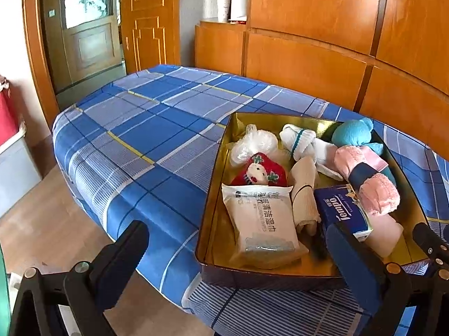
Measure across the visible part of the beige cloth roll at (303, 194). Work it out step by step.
True span ≈ 2.8 cm
Edges: (290, 196), (313, 194)
Span in the image = √((313 - 290)² + (196 - 194)²) = 23 px
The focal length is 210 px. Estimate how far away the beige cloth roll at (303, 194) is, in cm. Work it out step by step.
Depth = focal length · true span / span in the image = 210 · 2.8 / 23 = 25.6 cm
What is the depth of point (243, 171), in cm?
28.3
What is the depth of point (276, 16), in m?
0.513
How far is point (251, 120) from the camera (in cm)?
37.6
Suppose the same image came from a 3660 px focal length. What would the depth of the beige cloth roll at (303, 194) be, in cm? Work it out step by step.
Depth = focal length · true span / span in the image = 3660 · 2.8 / 23 = 445.6 cm
